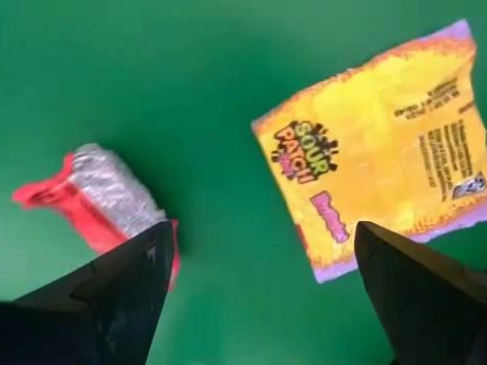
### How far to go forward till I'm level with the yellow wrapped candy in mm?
21

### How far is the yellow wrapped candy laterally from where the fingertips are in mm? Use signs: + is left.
-44

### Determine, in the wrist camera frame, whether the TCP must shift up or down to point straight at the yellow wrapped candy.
up

